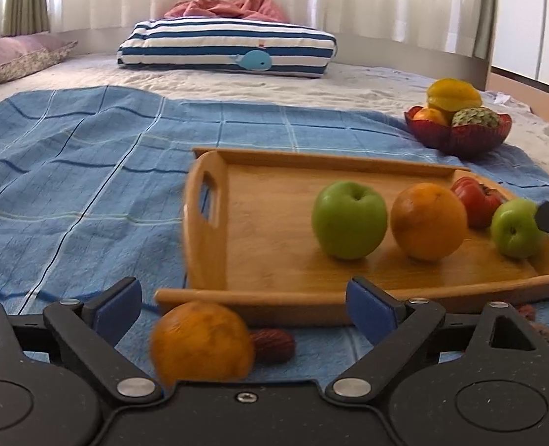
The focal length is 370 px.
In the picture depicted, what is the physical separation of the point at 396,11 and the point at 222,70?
102.0cm

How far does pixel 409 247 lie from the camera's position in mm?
286

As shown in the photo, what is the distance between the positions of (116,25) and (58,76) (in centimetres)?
61.1

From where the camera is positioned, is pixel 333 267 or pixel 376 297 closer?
pixel 376 297

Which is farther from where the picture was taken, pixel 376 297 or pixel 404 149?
pixel 404 149

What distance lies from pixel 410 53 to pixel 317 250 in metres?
1.702

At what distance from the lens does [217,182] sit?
14.25 inches

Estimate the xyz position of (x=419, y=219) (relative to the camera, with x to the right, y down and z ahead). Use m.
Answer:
(0.115, -0.001, 0.275)

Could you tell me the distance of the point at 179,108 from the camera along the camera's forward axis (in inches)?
23.91

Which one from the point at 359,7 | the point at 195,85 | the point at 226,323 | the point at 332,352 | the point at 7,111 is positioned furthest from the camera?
the point at 359,7

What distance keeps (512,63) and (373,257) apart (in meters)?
1.591

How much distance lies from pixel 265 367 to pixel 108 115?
48.6cm

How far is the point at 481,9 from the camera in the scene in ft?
4.863

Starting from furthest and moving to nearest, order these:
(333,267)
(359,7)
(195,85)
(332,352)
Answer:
(359,7) > (195,85) > (333,267) > (332,352)

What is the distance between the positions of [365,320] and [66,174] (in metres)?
0.368

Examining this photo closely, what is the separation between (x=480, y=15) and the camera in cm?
150.0

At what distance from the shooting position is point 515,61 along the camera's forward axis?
1.266m

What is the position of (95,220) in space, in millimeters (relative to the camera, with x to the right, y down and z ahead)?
(-158, -1, 300)

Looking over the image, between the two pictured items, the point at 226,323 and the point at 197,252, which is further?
the point at 197,252

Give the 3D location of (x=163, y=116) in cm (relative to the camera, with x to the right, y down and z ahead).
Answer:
(-18.7, -17.9, 58.4)

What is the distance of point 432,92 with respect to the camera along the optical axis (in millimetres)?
629

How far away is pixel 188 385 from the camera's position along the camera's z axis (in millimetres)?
64

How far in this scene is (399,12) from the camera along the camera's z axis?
150.5 cm
